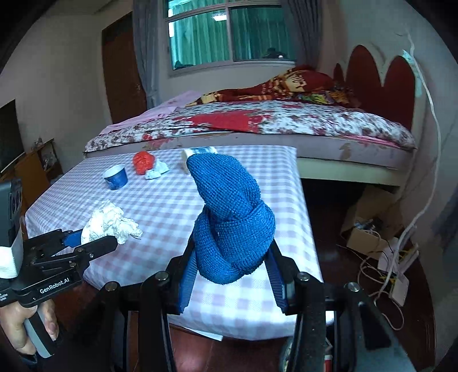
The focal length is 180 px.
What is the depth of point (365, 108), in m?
0.88
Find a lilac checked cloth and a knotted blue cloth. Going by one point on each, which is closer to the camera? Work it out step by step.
Lilac checked cloth: at (166, 205), depth ≈ 35.6 cm
Knotted blue cloth: at (234, 227), depth ≈ 8.9 cm
Compare the depths: 8.9 < 35.6
Closer to the camera: knotted blue cloth
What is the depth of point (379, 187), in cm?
67.0
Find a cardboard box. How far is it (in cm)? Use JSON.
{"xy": [375, 202], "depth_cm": 70.0}
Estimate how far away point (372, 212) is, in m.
0.72
